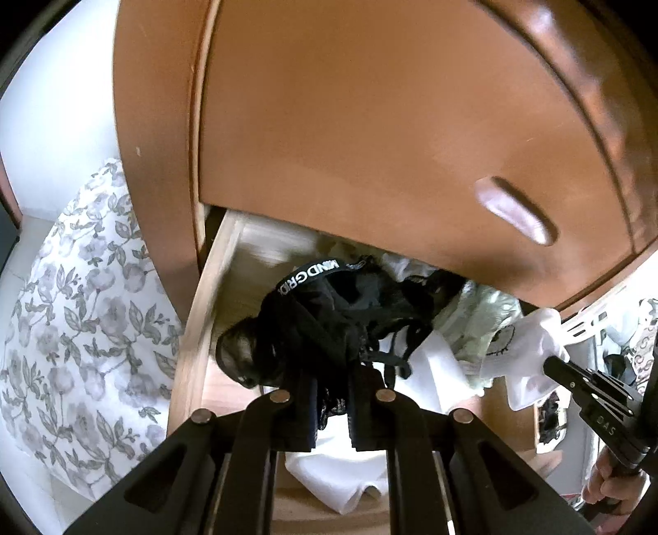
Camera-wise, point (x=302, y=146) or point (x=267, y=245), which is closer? point (x=302, y=146)
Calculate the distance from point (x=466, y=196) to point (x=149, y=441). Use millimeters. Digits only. 433
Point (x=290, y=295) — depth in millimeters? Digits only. 125
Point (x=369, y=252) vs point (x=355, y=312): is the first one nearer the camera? no
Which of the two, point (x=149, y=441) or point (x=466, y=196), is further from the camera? point (x=149, y=441)
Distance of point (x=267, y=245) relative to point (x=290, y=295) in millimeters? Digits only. 135
